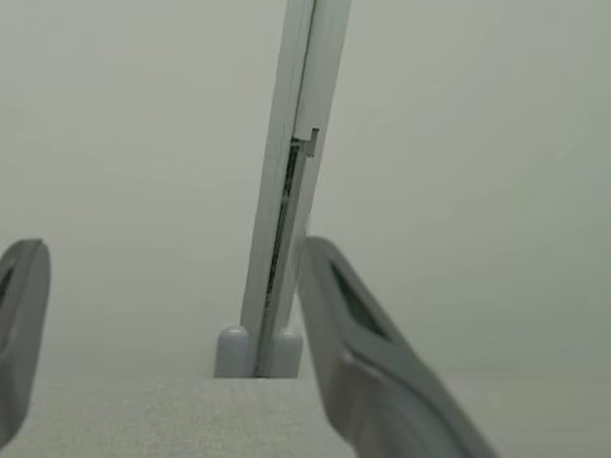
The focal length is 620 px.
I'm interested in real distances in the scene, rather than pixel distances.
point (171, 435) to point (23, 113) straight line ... 41.1 centimetres.
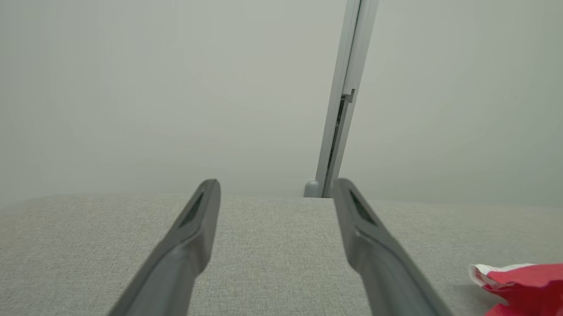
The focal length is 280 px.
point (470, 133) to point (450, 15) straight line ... 32.5 centimetres.
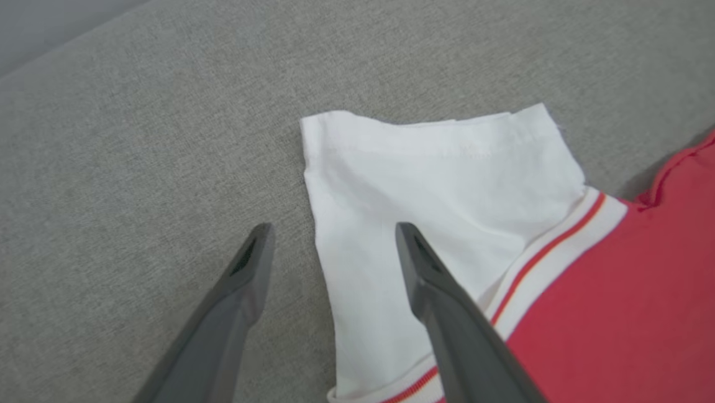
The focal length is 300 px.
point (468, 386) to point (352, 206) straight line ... 8.7 centimetres.
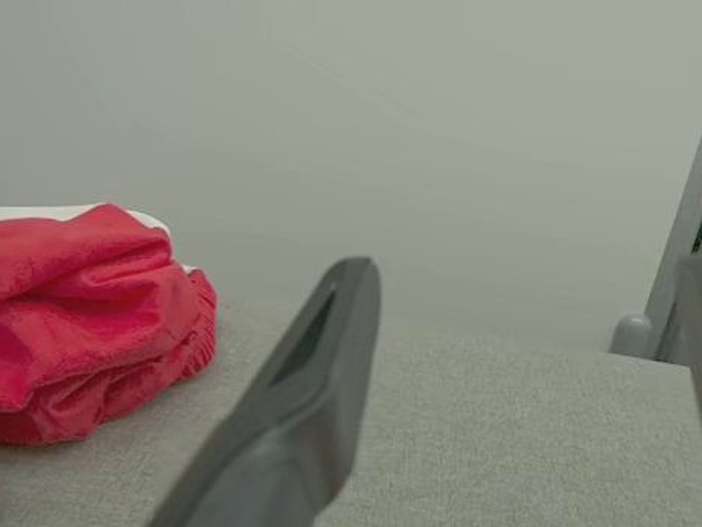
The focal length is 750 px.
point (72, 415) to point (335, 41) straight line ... 47.8 centimetres.
